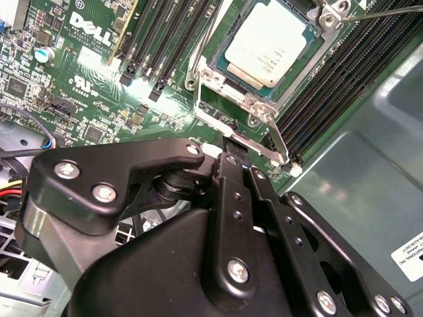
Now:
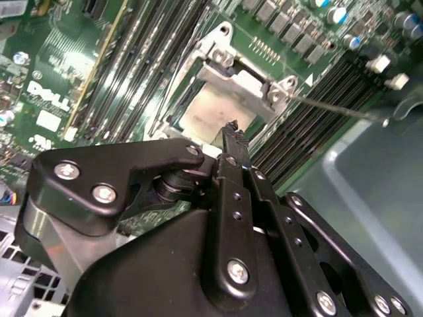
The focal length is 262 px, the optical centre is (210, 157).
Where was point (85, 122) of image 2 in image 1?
[127, 58]
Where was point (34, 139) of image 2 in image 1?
[73, 81]
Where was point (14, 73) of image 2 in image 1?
[56, 3]
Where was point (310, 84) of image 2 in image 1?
[364, 7]
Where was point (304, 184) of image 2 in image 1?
[353, 126]
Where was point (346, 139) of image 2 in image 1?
[399, 72]
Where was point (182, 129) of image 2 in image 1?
[228, 63]
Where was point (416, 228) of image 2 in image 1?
out of view
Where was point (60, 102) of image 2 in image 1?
[102, 36]
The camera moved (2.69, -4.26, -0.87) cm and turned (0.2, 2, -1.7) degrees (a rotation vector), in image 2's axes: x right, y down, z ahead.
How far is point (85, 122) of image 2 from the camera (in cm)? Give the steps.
Match in image 1: (127, 58)
Lens distortion: small
Without the rotation = (127, 58) rotated by (-0.2, -2, 1.7) degrees = (120, 55)
Disparity in y = 55 - 122 = -67 px
Pixels from centre = 55 - 157 = -102 px
Depth = (focal length * move down - pixels from centre * move ahead) / disparity = (262 * (-4.26) - (-102) * (-0.87)) / (-67) = (-1116.12 - 88.74) / (-67) = -1204.86 / (-67) = 18.0 cm
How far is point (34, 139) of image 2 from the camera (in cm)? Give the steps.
Match in image 1: (73, 81)
Lens distortion: small
Without the rotation = (73, 81) rotated by (-0.2, -2, 1.7) degrees = (64, 76)
Disparity in y = 76 - 139 = -63 px
Pixels from centre = 76 - 157 = -81 px
Depth = (focal length * move down - pixels from centre * move ahead) / disparity = (262 * (-4.26) - (-81) * (-0.87)) / (-63) = (-1116.12 - 70.47) / (-63) = -1186.59 / (-63) = 18.8 cm
